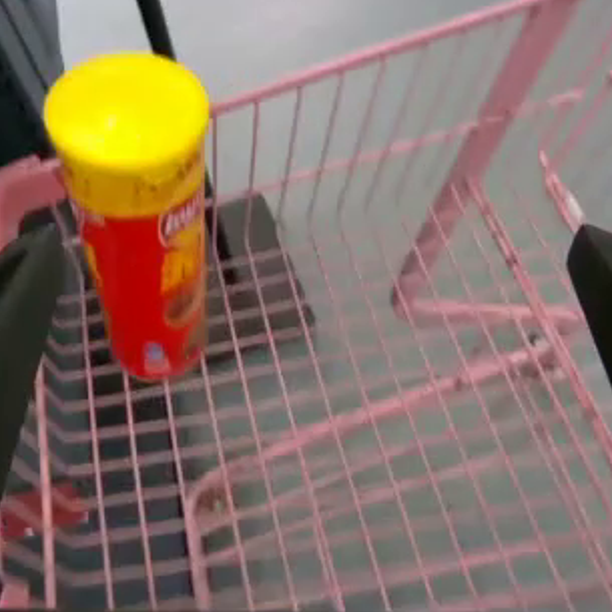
Does the yellow lid miss out on being the more distant of it and the cart from the lens? Yes.
Suppose the picture is drawn on a screen starting at its top row. Which shows up first, the yellow lid or the cart? The yellow lid.
If only the right half of the picture were kept, would the yellow lid be cropped out? Yes.
Compared with the yellow lid, does the cart have more room between it and the photo's top edge? Yes.
Suppose the image is mirrored so that its left and right trade places. Is the yellow lid then on the right or left side? Right.
